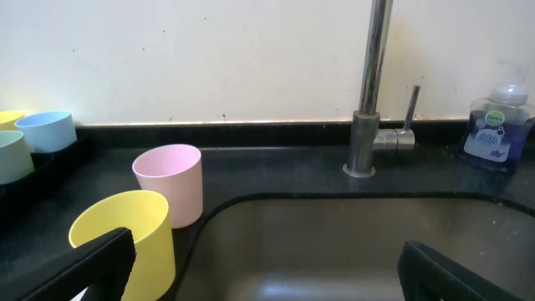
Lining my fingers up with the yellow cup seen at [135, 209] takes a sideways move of one hundred thirty-one millimetres to the left.
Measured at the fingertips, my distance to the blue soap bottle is four hundred forty millimetres.
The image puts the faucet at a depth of three hundred seventy-one millimetres.
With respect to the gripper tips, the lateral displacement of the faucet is one hundred thirty-seven millimetres to the right.
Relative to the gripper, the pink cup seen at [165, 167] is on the left.
